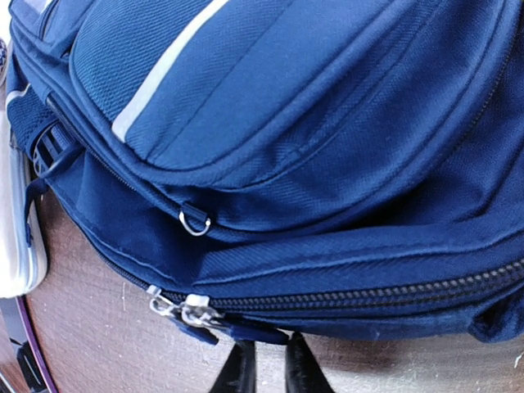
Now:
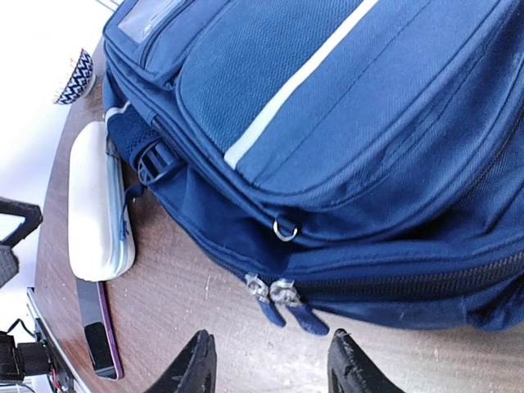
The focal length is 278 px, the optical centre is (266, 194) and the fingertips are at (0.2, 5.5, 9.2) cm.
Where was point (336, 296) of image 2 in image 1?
[274, 312]
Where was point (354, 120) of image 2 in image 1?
[283, 55]
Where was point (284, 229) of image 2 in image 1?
[194, 220]
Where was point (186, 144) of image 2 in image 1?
[78, 121]
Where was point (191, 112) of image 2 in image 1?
[82, 79]
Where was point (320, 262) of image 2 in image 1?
[244, 267]
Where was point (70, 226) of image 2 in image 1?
out of view
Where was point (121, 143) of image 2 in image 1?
[18, 131]
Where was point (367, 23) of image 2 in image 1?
out of view
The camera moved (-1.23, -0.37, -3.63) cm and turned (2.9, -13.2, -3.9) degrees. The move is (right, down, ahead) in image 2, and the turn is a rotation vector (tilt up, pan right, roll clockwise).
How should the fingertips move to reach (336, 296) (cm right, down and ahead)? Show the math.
Match in image 1: (274, 312)
Lens distortion: small
Without the rotation = (274, 312) rotated by (-2.9, 13.2, 3.9) degrees = (331, 336)
Shift in y = 336 - 296 = 40 px
Pixels from centre = 336 - 194 = 142 px
Depth = (focal length · move down - pixels from centre · move ahead) / shift = (278 · (-0.37) - 142 · (-3.63)) / 40 = (-102.86 - (-515.46)) / 40 = 412.6 / 40 = 10.3 cm
Right of the camera ≈ 2.8 cm
Down from the camera ≈ 4.0 cm
From the fingertips = (right, down, depth) - fingertips = (2.8, 4.0, 10.3) - (0.2, 5.5, 9.2) = (2.6, -1.5, 1.1) cm
If I closed now, would that point be between the fingertips? no
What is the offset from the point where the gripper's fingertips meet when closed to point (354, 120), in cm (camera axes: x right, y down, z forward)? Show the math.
Match in image 1: (283, 55)
Lens distortion: large, but it has little effect on this depth
Without the rotation = (283, 55) rotated by (-2.9, 13.2, 3.9) degrees = (357, 70)
Shift in y = 70 - 120 = -50 px
Pixels from centre = 70 - 194 = -124 px
Depth = (focal length · move down - pixels from centre · move ahead) / shift = (278 · (-0.37) - (-124) · (-3.63)) / (-50) = (-102.86 - 450.12) / (-50) = -552.98 / (-50) = 11.1 cm
Right of the camera ≈ 3.8 cm
Down from the camera ≈ -3.1 cm
From the fingertips = (right, down, depth) - fingertips = (3.8, -3.1, 11.1) - (0.2, 5.5, 9.2) = (3.6, -8.6, 1.9) cm
If I closed now, would that point be between the fingertips? no
